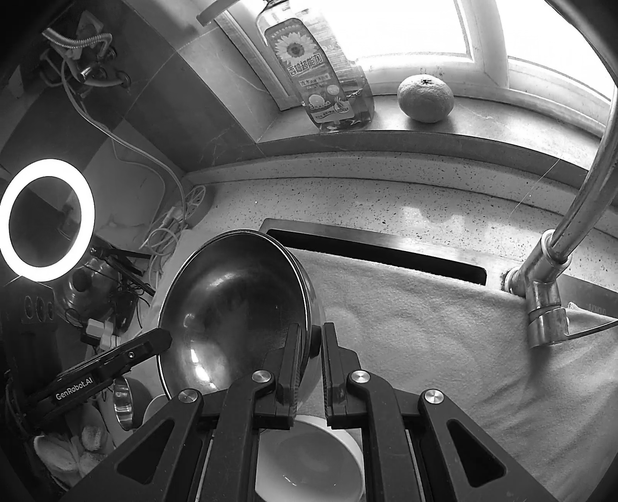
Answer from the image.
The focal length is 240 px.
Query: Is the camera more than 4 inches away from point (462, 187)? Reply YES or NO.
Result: YES
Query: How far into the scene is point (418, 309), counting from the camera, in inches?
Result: 8.4 inches
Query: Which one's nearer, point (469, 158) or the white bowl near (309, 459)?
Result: the white bowl near (309, 459)
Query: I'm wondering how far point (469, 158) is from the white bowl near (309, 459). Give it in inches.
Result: 15.1 inches
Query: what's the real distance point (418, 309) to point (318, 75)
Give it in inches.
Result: 11.2 inches
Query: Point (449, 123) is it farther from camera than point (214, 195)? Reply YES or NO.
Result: NO
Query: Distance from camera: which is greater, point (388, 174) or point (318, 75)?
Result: point (388, 174)
